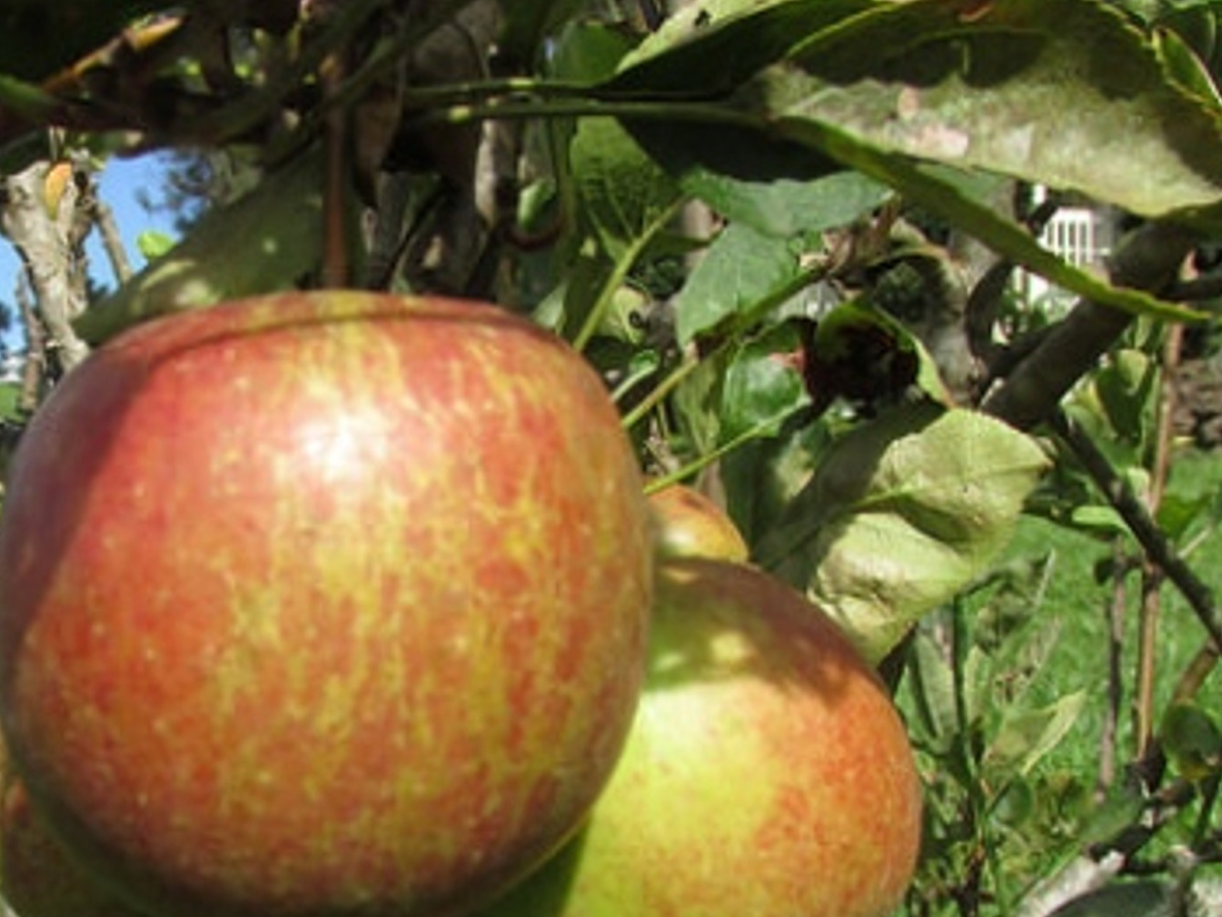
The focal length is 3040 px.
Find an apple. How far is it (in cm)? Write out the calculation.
Pixel: (321, 612)
Endpoints: (54, 826), (598, 386)
Size in the image = sqrt((598 - 54)^2 + (826 - 386)^2) = 700 px
Physical size: about 8.0 cm
Depth = focal length * physical size / size in the image = 3040 * 8.0 / 700 = 34.7 cm
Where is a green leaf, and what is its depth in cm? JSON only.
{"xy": [1009, 94], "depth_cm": 35.3}
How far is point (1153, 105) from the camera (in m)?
0.347
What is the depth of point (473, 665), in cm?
34.8
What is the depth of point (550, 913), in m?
0.393
